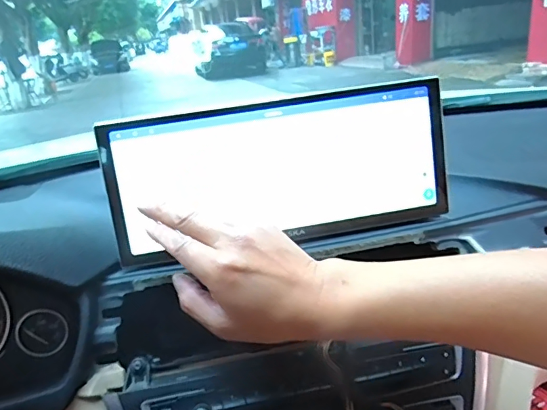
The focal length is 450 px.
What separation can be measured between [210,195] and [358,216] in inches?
5.70

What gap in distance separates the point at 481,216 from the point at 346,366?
21.1 cm

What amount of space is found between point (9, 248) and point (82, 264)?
0.063 m

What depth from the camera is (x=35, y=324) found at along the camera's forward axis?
0.414 meters

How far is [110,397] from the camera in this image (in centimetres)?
38.1

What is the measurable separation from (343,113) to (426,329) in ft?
0.696

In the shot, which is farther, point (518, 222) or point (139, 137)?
point (518, 222)

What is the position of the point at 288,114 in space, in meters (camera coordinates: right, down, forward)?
(0.014, -0.085, 0.424)

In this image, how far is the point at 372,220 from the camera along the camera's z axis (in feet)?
1.462

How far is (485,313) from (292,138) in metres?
0.221

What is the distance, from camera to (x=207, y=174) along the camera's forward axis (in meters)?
0.421

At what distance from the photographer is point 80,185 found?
1.692ft

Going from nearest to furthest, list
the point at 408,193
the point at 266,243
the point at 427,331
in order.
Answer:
1. the point at 427,331
2. the point at 266,243
3. the point at 408,193

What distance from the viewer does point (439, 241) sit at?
17.64 inches

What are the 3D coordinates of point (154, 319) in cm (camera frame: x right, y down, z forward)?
(-13.2, 12.7, 49.5)

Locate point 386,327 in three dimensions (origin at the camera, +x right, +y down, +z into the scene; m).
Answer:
(0.079, 0.086, 0.322)

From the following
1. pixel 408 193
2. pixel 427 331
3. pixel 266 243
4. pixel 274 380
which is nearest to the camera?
pixel 427 331

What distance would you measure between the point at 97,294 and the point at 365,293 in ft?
0.769

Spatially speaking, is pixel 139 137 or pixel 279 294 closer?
pixel 279 294

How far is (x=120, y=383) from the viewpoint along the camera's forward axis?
39.8 centimetres

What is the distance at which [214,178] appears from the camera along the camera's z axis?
0.423 meters

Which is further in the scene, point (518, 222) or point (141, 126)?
point (518, 222)

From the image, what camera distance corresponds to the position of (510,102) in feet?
2.689
